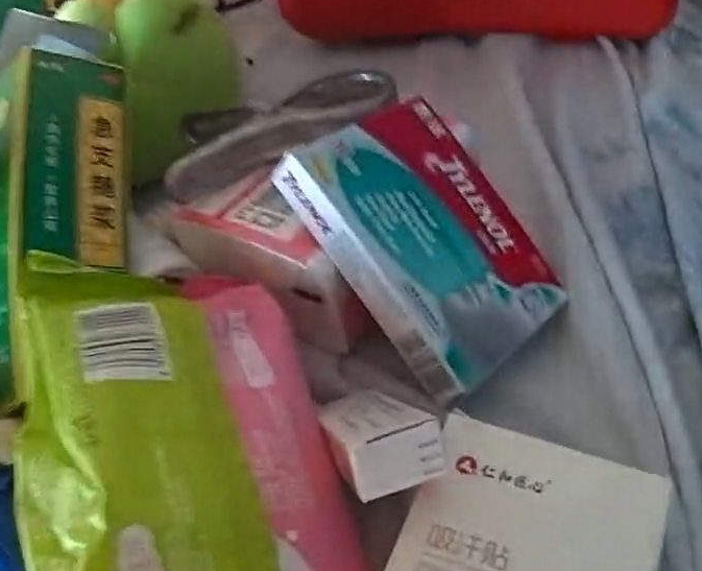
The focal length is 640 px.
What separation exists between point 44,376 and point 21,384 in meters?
0.03

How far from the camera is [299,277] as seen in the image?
0.24 metres

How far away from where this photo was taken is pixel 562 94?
0.37 m

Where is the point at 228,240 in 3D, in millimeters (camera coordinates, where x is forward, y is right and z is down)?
(255, -48, -19)

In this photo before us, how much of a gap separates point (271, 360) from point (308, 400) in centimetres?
1.8

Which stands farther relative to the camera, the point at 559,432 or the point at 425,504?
the point at 559,432

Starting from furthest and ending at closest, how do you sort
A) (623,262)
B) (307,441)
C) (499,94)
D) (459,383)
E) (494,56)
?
(494,56)
(499,94)
(623,262)
(459,383)
(307,441)

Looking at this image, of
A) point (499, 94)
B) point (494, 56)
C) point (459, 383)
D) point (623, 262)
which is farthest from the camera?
point (494, 56)

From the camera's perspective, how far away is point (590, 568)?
15.6cm

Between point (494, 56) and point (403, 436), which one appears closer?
point (403, 436)

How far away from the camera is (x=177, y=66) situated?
315 millimetres

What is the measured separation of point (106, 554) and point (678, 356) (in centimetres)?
21.8

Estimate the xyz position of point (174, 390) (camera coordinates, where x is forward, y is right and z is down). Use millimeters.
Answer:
(187, -53, 30)

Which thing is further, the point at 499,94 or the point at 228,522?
the point at 499,94

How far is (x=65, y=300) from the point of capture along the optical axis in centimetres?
20.9

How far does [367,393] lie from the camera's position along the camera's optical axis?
0.24 m

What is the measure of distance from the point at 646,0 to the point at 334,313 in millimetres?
336

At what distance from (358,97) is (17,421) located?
0.618 feet

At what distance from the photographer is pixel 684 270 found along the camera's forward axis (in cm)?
26.4

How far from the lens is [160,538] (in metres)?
0.15

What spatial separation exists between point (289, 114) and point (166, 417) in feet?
0.49

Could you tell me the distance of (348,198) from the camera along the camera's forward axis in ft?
0.74

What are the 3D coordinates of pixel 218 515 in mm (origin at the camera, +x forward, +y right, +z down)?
(161, -36, 60)
